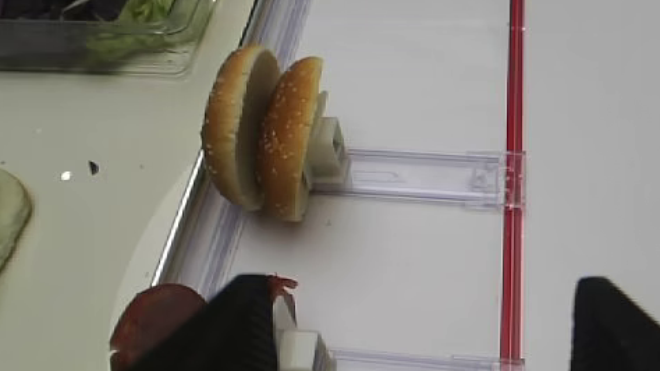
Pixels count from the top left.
How far in front of the end effector tip, along its axis, is the tray located at <45, 124>?
A: 32.4 cm B: 12.8 cm C: 51.6 cm D: 20.4 cm
A

The gripper needs to line up with the tray located at <45, 124>; what side-to-side move does that take?
A: left 24.6 cm B: right 24.6 cm
A

